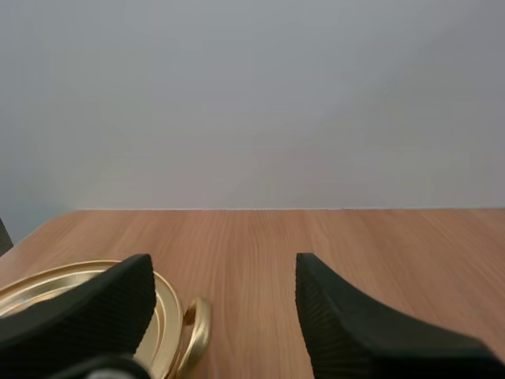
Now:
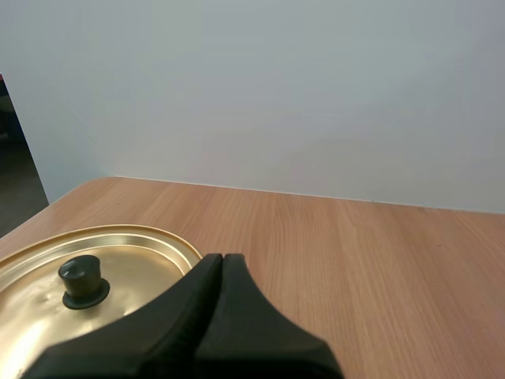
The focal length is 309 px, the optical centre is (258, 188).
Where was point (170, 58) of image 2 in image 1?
[127, 88]
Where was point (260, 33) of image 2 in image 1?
[215, 57]
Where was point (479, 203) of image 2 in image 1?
[441, 200]
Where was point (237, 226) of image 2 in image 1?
[210, 248]
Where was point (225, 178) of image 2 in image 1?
[195, 201]
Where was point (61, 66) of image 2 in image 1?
[14, 103]
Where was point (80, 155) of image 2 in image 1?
[42, 192]
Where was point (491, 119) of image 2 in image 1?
[441, 121]
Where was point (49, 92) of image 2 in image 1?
[2, 131]
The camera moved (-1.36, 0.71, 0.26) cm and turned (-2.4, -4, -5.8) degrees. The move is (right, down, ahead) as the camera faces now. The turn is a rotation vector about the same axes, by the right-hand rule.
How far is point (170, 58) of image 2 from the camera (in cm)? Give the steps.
Match in image 1: (127, 88)
Lens distortion: small
Without the rotation = (127, 88) rotated by (2.4, 4, 5.8) degrees = (161, 65)
Disparity in x = 161 − 170 = -9 px, too small to triangulate
Estimated depth ≈ 42.2 cm
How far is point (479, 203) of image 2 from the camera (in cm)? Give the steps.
Match in image 1: (441, 200)
Lens distortion: small
Without the rotation = (441, 200) rotated by (2.4, 4, 5.8) degrees = (469, 208)
Disparity in x = 469 − 479 = -10 px
Pixels from centre = 469 − 258 = 211 px
Depth = (focal length × move right − pixels from centre × move ahead) ÷ disparity = (309 × (-1.36) − 211 × 0.26) ÷ (-10) = (-420.24 − 54.86) ÷ (-10) = -475.1 ÷ (-10) = 47.5 cm
